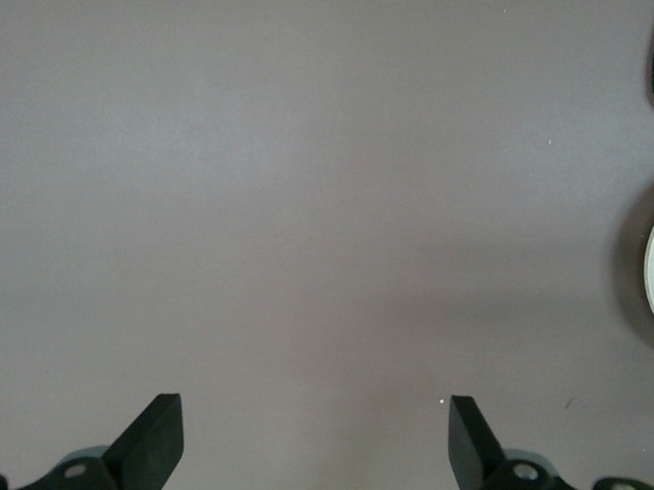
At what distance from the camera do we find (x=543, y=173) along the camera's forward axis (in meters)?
0.605

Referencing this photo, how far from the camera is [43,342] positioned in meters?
0.665

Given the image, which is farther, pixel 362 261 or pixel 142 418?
pixel 362 261

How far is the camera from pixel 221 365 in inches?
25.95

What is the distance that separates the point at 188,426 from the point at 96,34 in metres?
0.558

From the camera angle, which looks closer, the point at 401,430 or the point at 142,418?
the point at 142,418

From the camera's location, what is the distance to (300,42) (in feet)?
1.954

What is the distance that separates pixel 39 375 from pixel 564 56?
0.861 meters

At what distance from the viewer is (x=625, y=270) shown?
619 mm

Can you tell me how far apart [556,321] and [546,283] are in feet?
0.188

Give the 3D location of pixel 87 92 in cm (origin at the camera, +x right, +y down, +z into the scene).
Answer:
(-32.0, -20.3, 61.6)

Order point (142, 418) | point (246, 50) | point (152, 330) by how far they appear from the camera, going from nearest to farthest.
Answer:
1. point (142, 418)
2. point (246, 50)
3. point (152, 330)

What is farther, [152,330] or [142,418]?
[152,330]

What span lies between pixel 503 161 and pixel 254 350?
436 millimetres

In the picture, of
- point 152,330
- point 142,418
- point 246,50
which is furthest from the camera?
point 152,330

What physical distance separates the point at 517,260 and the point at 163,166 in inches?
19.88

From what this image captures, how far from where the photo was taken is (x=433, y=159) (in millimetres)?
608

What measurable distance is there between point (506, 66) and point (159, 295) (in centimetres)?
56.7

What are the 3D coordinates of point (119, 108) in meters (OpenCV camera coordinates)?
(-0.277, -0.183, 0.617)

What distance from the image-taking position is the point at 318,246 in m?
0.629

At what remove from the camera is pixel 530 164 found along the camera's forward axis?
604mm

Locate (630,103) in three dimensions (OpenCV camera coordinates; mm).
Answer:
(405, -189, 589)

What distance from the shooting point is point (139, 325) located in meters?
0.656
